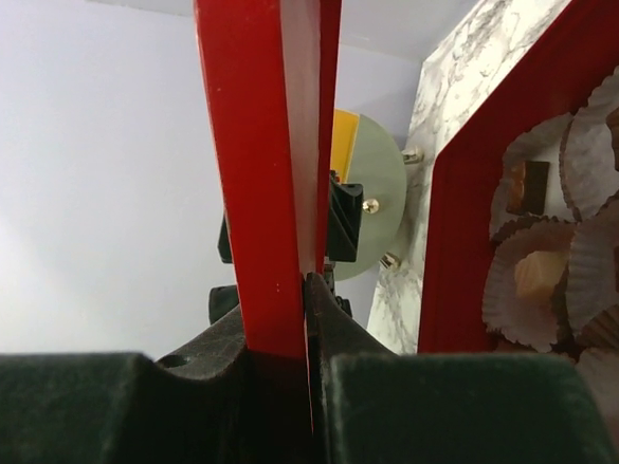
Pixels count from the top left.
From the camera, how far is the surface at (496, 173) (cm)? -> 30.1
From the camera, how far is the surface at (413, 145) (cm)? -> 62.3
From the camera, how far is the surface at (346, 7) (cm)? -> 56.5
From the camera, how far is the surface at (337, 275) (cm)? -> 55.2
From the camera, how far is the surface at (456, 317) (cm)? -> 27.7
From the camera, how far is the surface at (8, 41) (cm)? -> 71.0
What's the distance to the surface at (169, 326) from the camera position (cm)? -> 75.9
